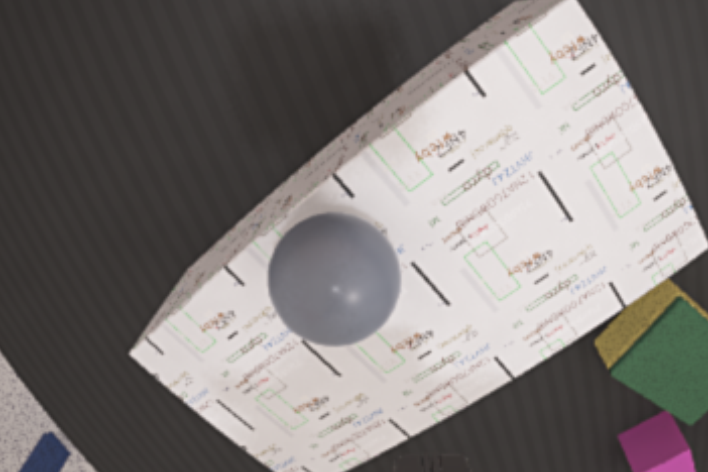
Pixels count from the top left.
Is the sponge @ (x=672, y=351) rightward of where the gripper currently is?
a) Yes b) No
a) Yes
Say the depth of the box @ (x=477, y=230).
a) 28.8 cm b) 6.6 cm c) 17.6 cm d) 10.8 cm
c) 17.6 cm
does the gripper's pointing line pass within 4.9 cm of the ball
a) No b) Yes
b) Yes
Am I closer to the cube @ (x=658, y=456) or to point (x=658, y=212)?
a) the cube @ (x=658, y=456) b) point (x=658, y=212)
b) point (x=658, y=212)
How far past the fingertips, in the pointing direction, is the ball?
a) 4.3 cm b) 0.9 cm c) 0.4 cm d) 2.0 cm
a) 4.3 cm
Along the gripper's pointing direction, would the sponge @ (x=672, y=351) lie beyond a 10 cm advance?
a) No b) Yes
b) Yes
Left/right offset of the box @ (x=477, y=230) with respect to the end effector?
a) 2.2 cm right b) 2.2 cm left
a) 2.2 cm right
